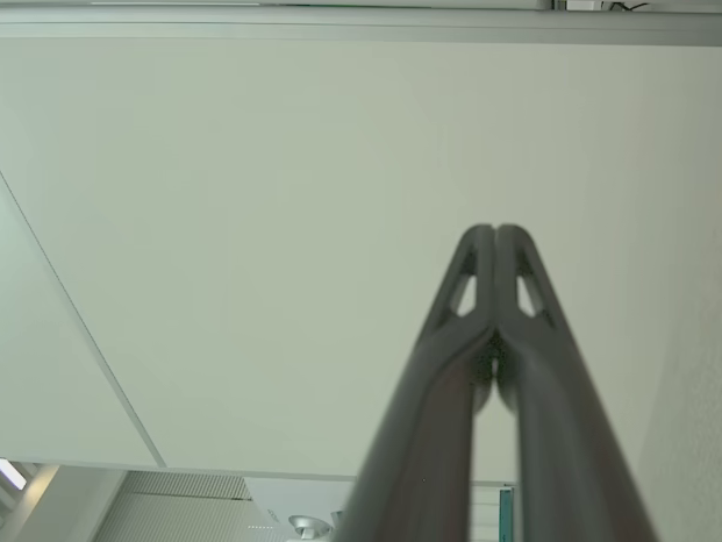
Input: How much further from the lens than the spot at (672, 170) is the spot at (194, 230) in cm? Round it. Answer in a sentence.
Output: From the camera, the spot at (194, 230) is more distant than the spot at (672, 170) by 27 cm.
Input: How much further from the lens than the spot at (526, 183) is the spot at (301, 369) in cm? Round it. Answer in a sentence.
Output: From the camera, the spot at (301, 369) is more distant than the spot at (526, 183) by 35 cm.
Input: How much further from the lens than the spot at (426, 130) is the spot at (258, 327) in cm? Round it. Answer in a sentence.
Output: From the camera, the spot at (258, 327) is more distant than the spot at (426, 130) by 32 cm.
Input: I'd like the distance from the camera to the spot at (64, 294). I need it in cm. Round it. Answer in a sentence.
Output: Measured from the camera, the spot at (64, 294) is 111 cm away.
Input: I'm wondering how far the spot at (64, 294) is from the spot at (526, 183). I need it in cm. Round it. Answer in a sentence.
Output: Going straight from the spot at (526, 183) to the spot at (64, 294) covers 81 cm.
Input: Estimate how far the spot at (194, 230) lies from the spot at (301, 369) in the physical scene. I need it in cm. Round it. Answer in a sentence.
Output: distance from the spot at (301, 369) to the spot at (194, 230) is roughly 32 cm
